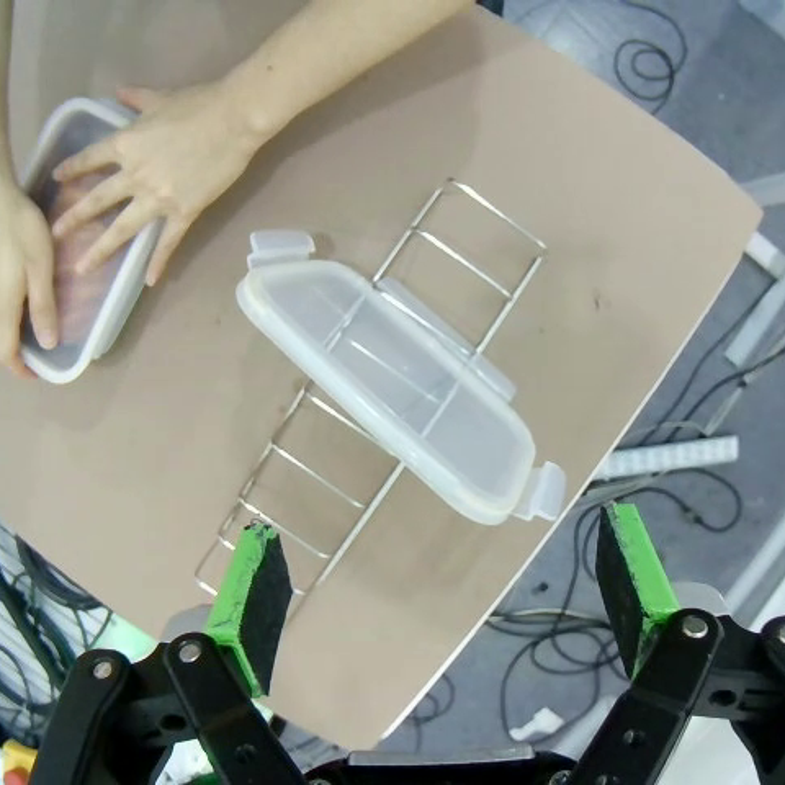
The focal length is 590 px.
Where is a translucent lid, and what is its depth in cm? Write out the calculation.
Pixel: (399, 380)
Endpoints: (278, 262), (522, 495)
Size in pixels = sqrt((522 - 278)**2 + (495 - 262)**2) = 337 px
True size ~ 19.6 cm
Depth = focal length * true size / size in pixels = 590 * 19.6 / 337 = 34.3 cm
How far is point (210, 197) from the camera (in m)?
0.36
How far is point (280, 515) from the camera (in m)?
0.45
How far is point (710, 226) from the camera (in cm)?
42.0
